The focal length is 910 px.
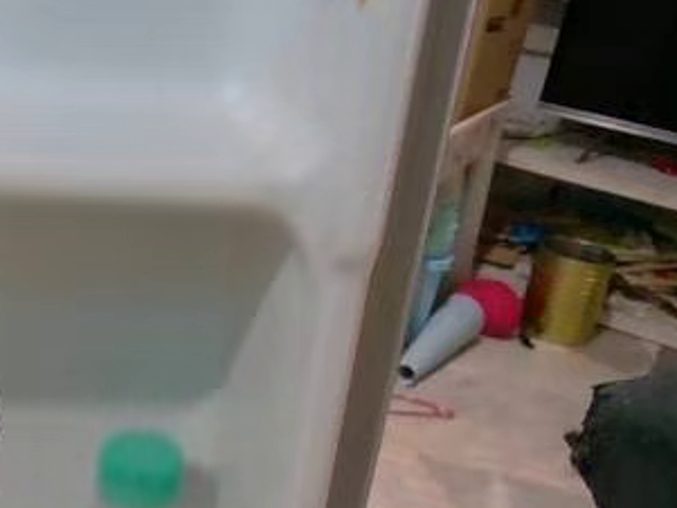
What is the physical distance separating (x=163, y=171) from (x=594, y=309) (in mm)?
1529

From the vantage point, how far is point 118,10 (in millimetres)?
243

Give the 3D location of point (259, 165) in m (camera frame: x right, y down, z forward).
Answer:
(-0.020, -0.022, 0.235)

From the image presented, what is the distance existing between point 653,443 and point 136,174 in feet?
0.525

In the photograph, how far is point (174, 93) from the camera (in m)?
0.252

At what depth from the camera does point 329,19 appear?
230 millimetres

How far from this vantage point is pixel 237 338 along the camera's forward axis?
0.284 metres

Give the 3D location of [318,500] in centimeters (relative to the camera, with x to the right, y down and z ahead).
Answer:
(-0.6, 7.2, 26.1)

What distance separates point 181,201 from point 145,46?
0.047 metres

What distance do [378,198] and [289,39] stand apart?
55mm

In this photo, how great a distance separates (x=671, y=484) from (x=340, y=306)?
0.509 feet

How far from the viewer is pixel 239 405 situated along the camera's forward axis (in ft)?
0.942

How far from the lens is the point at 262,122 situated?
0.815 ft

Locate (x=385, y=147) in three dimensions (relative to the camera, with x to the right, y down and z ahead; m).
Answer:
(0.010, -0.024, 0.215)

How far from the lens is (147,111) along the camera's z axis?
246 mm

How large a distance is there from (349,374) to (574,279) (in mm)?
1452

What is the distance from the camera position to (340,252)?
23.4 cm

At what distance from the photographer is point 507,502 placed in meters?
1.161
